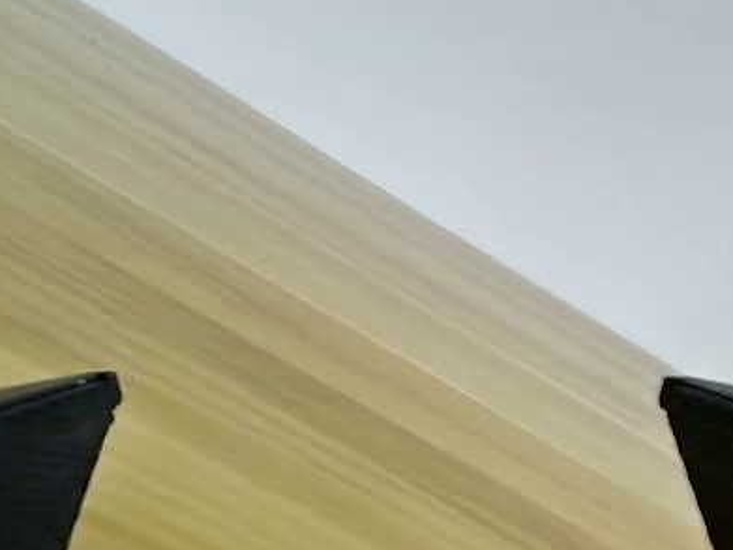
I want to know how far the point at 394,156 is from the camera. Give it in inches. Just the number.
24.9
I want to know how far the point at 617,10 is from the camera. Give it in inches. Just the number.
22.5
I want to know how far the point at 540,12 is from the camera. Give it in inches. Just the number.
22.6
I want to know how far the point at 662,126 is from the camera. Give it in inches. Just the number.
23.9
